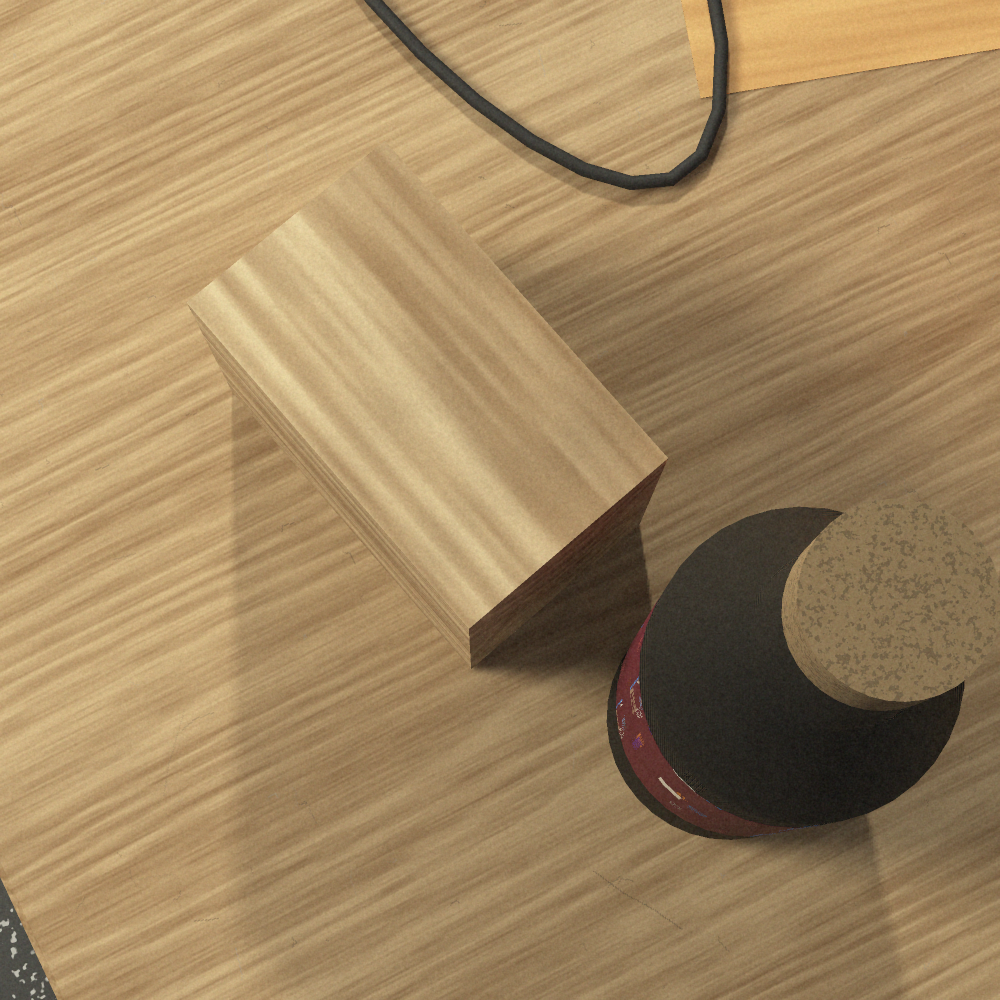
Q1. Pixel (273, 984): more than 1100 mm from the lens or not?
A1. No.

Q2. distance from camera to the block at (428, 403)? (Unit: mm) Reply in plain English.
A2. The depth is 470 mm.

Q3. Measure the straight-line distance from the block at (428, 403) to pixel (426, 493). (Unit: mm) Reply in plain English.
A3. Estimated: 20 mm.

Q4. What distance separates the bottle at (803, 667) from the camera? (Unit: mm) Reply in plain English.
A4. Roughly 331 mm from the viewpoint.

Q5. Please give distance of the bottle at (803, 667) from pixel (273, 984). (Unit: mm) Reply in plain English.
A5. They're about 245 mm apart.

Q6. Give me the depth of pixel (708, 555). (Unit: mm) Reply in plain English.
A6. I'd say 405 mm.

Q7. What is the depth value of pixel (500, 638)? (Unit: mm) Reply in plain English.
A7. The depth is 536 mm.

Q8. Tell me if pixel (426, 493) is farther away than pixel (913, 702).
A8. Yes.

